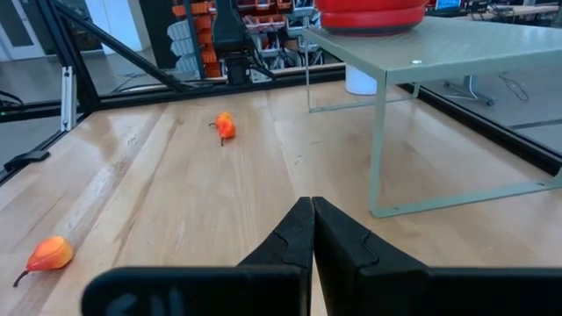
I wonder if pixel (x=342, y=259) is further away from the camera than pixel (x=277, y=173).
no
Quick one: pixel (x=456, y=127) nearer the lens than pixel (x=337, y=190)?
no
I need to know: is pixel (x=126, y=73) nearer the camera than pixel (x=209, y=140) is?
no
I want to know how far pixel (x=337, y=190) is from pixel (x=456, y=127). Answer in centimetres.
25.9 centimeters
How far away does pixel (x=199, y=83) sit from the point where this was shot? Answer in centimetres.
75.0 centimeters
